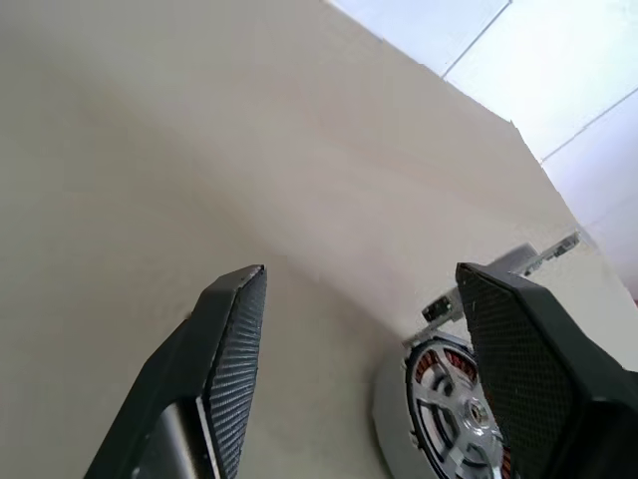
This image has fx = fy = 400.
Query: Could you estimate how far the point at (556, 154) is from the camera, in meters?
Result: around 0.935 meters
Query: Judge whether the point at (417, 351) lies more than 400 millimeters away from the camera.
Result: no
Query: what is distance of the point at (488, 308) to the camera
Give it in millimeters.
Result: around 87 millimeters
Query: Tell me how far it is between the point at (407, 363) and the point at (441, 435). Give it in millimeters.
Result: around 35 millimeters
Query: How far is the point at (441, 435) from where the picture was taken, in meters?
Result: around 0.178 meters
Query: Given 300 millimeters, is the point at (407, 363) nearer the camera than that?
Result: yes
